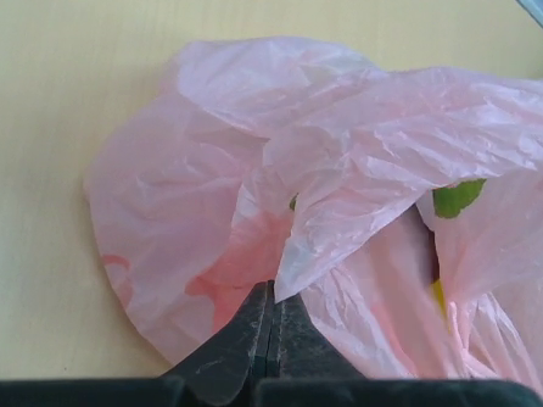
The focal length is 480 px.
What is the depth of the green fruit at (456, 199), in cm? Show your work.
True span ≈ 1.8 cm
Endpoints: (433, 206), (480, 193)
Span in the image = √((480 − 433)² + (206 − 193)²) = 49 px
Distance from the camera = focal length × true span / span in the image = 480 × 1.8 / 49 = 17.6 cm
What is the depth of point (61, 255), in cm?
22.5
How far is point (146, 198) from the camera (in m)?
0.214
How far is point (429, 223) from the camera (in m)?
0.193
